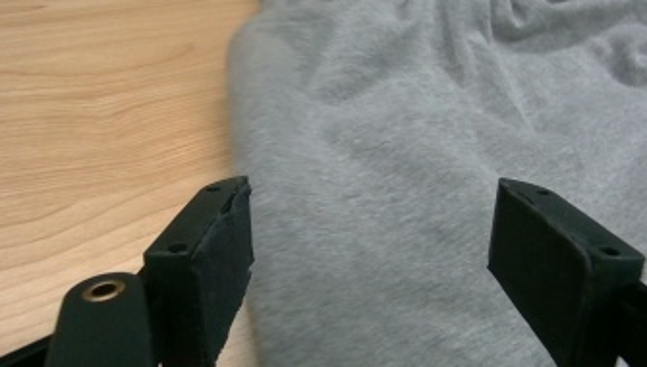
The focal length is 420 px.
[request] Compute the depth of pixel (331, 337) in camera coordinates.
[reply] 14 cm
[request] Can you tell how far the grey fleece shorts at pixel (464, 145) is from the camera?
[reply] 19 cm
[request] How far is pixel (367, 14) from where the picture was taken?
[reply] 24 cm
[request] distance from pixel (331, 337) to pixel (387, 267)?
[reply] 3 cm
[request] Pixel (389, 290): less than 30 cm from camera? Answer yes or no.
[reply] yes
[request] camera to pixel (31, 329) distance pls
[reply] 14 cm
